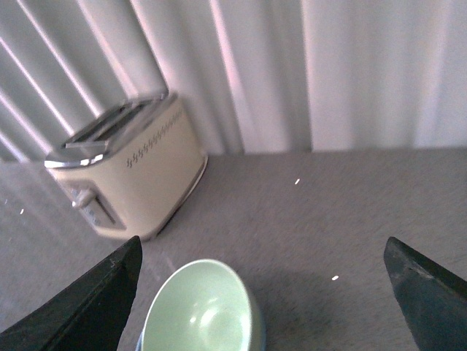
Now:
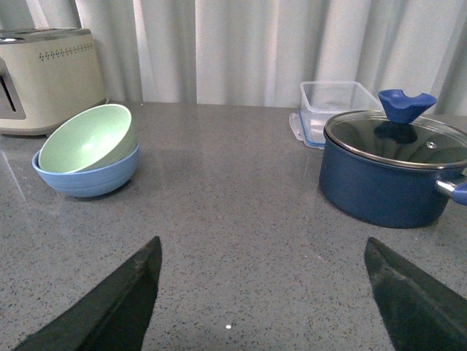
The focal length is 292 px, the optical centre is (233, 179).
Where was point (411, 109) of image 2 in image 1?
out of view
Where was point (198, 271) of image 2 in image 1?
out of view
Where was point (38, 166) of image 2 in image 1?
out of view
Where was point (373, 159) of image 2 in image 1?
out of view
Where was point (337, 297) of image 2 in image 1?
out of view
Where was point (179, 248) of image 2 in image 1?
out of view
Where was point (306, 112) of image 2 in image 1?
out of view
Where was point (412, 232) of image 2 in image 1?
out of view
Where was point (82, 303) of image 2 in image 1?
on the gripper
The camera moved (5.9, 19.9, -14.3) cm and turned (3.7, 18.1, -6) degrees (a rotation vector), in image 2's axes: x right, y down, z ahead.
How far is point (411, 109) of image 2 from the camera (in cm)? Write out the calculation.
Match in image 1: out of view, so can't triangulate
Depth by eye ≈ 32.0 cm
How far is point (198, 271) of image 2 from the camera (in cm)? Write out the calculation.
Match in image 1: out of view, so can't triangulate
Depth by eye ≈ 28.5 cm
